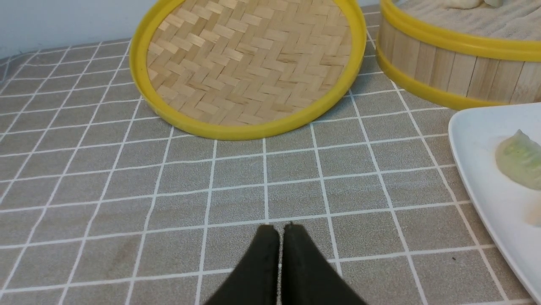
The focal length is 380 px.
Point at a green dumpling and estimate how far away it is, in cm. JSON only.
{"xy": [517, 151], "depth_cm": 28.7}
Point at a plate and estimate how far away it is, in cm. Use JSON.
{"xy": [482, 126], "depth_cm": 32.9}
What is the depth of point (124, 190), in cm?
34.3
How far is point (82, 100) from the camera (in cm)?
46.7
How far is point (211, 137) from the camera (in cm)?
38.1
